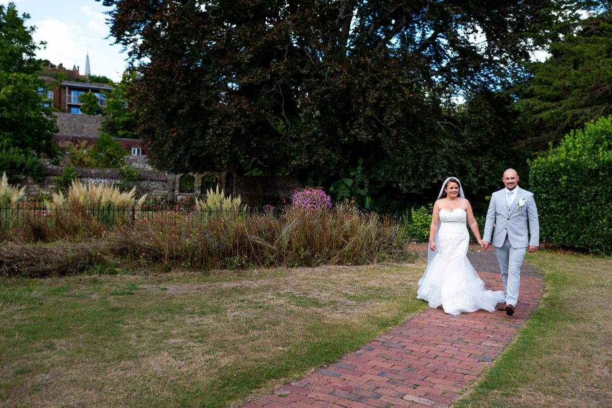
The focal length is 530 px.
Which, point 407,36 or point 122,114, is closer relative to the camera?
point 407,36

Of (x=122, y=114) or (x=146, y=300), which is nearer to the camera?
(x=146, y=300)

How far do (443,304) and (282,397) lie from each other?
12.1ft

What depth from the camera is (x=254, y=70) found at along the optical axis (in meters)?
17.7

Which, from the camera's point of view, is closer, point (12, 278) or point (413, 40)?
point (12, 278)

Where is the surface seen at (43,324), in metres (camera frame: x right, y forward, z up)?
(-2.87, 5.82, -1.32)

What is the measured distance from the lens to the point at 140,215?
1168 cm

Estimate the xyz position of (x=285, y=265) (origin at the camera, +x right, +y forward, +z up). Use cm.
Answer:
(-40, 1034, -121)

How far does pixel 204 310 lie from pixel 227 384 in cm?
252

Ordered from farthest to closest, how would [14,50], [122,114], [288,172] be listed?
[122,114] > [14,50] > [288,172]

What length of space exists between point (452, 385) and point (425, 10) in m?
17.6

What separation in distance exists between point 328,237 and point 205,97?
9.26m

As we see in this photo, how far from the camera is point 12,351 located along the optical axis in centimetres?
488

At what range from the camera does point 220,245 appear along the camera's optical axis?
993 cm

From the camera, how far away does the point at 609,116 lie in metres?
15.0

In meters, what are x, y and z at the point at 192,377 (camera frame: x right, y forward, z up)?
(-0.93, 4.34, -1.43)

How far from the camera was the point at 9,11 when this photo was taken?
101ft

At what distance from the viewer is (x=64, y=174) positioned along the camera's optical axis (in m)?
26.0

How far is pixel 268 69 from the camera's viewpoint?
59.4ft

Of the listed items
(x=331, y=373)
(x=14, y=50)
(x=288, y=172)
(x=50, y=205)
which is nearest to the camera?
(x=331, y=373)

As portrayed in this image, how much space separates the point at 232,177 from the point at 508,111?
1230 centimetres

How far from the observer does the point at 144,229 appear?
10.2 metres

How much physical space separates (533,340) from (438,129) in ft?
47.7
